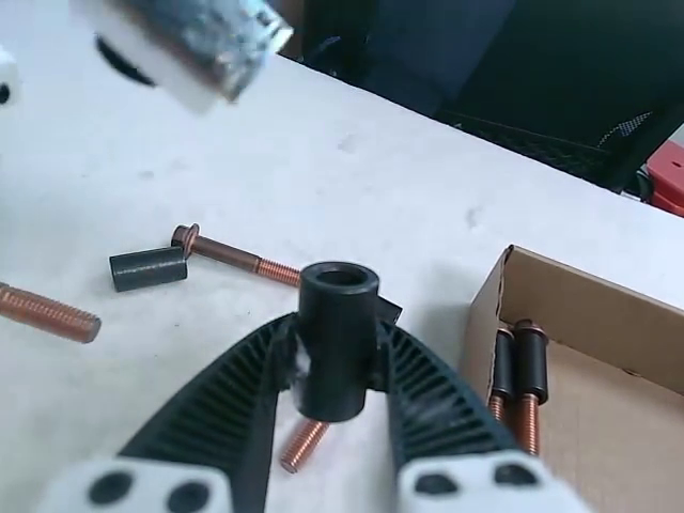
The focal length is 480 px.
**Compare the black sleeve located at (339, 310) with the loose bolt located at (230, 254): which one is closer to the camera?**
The black sleeve

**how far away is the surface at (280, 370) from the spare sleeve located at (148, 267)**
145 mm

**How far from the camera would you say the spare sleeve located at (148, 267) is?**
236 mm

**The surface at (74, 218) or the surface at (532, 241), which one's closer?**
The surface at (74, 218)

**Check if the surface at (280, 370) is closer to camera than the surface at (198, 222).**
Yes

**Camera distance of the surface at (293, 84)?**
420 mm

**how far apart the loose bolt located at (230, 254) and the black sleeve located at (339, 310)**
158 mm

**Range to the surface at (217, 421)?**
93 mm

